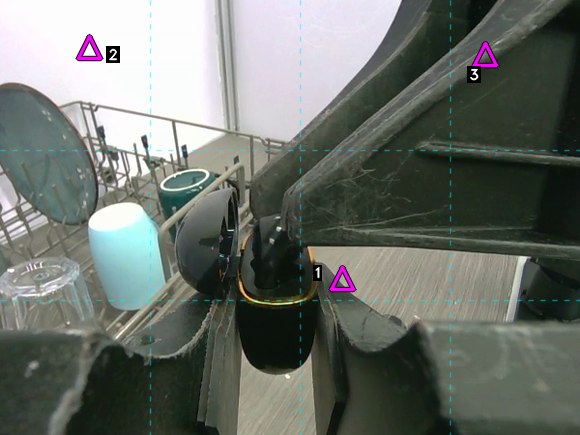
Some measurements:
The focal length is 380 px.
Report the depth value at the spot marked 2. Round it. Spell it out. Twenty-six inches
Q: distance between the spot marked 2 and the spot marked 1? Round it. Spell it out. Twenty-three inches
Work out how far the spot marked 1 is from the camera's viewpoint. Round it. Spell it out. Twenty-one inches
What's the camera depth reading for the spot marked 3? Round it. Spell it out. Three inches
